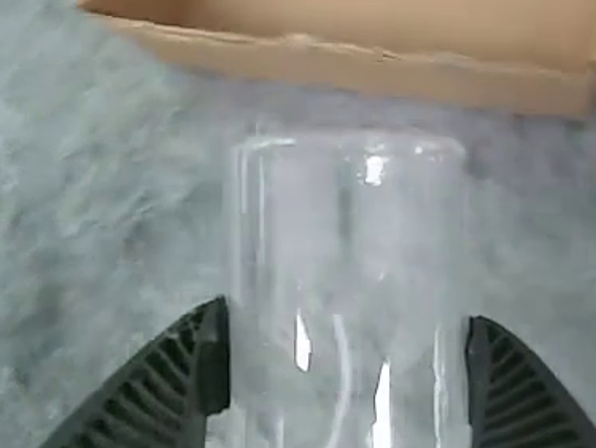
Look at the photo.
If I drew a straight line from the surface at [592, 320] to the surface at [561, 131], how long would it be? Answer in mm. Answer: About 68 millimetres apart.
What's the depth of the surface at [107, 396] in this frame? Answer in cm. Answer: Looks like 10.7 centimetres.
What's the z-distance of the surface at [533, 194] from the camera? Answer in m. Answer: 0.256 metres.
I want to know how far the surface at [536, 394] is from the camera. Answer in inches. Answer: That's 4.2 inches.
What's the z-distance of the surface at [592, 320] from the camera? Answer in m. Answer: Somewhere near 0.246 metres.
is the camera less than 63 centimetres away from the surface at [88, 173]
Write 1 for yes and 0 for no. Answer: 1
